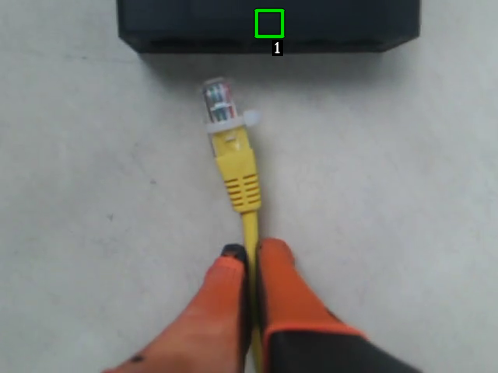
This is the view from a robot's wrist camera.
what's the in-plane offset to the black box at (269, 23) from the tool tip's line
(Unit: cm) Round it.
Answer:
0 cm right / 7 cm up
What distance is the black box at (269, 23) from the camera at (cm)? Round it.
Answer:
10 cm
